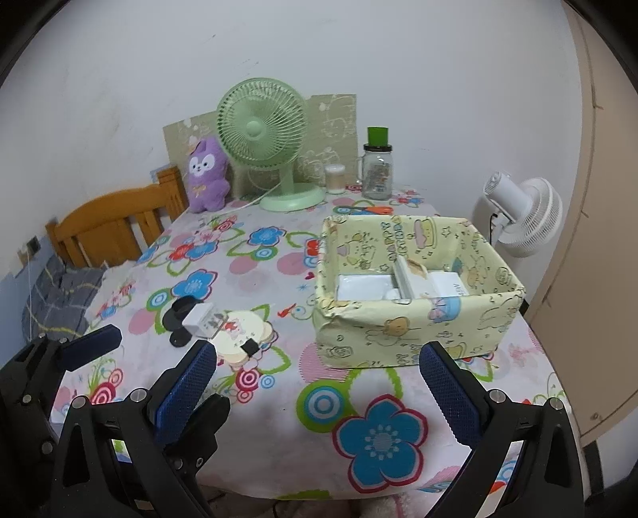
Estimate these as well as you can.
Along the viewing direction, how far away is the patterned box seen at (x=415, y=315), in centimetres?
approx. 17.3 cm
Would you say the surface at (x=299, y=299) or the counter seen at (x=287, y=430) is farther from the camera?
the surface at (x=299, y=299)
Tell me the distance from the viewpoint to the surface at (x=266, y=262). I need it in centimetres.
approx. 40.8 cm
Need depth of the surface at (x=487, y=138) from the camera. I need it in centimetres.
approx. 58.2 cm
